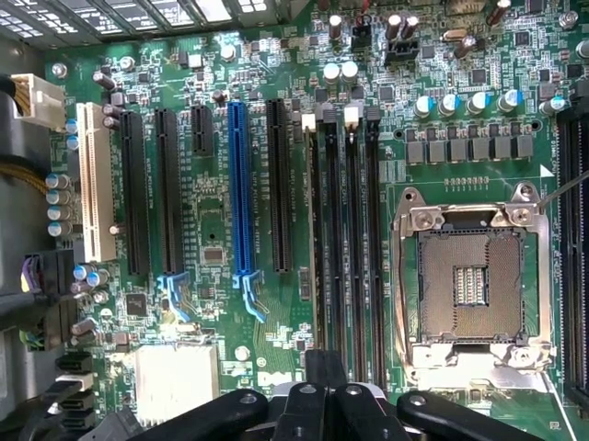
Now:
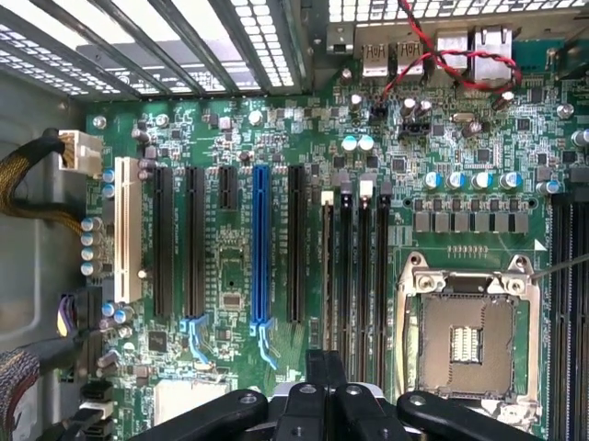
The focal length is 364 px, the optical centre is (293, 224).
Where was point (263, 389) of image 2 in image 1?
[253, 349]
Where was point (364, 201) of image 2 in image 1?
[351, 134]
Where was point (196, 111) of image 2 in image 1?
[164, 51]
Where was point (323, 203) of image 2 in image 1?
[304, 132]
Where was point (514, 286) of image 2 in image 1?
[520, 216]
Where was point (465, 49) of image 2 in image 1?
out of view
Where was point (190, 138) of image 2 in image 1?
[158, 81]
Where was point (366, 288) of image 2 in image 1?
[358, 230]
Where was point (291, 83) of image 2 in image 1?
[264, 7]
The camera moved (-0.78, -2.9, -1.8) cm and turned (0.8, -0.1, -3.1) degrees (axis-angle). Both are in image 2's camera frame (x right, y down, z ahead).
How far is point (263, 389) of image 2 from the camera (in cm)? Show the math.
In image 1: (253, 349)
Lens distortion: small
Without the rotation = (253, 349) rotated by (-0.8, 0.1, 3.1) degrees = (247, 352)
Parallax in y = 352 - 389 = -37 px
Pixels from centre = 352 - 224 = 128 px
Depth = (focal length * move down - pixels from centre * move ahead) / parallax = (364 * (-2.9) - 128 * (-1.8)) / (-37) = (-1055.6 - (-230.4)) / (-37) = -825.2 / (-37) = 22.3 cm
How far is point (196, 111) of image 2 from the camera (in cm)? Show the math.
In image 1: (164, 51)
Lens distortion: small
Without the rotation = (164, 51) rotated by (-0.8, 0.1, 3.1) degrees = (175, 51)
Parallax in y = 51 - 111 = -60 px
Pixels from centre = 51 - 224 = -173 px
Depth = (focal length * move down - pixels from centre * move ahead) / parallax = (364 * (-2.9) - (-173) * (-1.8)) / (-60) = (-1055.6 - 311.4) / (-60) = -1367 / (-60) = 22.8 cm
